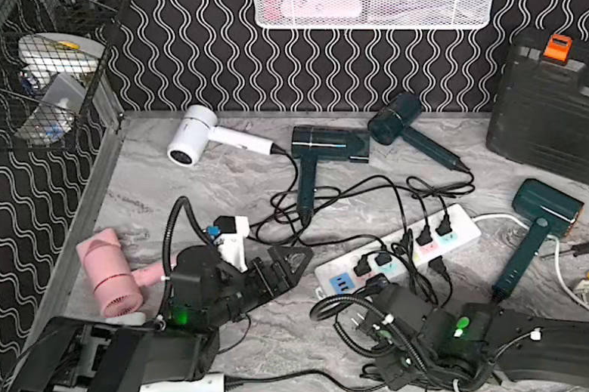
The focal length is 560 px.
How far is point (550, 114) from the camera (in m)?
1.02
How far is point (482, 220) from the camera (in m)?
1.05
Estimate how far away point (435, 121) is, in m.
1.23
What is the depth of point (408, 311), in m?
0.66
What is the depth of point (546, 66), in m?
0.94
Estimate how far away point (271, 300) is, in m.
0.81
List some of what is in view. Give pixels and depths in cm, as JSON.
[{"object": "green dryer", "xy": [311, 143], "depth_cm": 110.9}]
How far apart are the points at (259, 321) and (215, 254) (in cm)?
23.4
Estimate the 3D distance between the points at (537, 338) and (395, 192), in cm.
45.1
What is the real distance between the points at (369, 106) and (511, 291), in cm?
52.0
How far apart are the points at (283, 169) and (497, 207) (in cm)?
42.8
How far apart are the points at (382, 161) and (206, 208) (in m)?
0.36
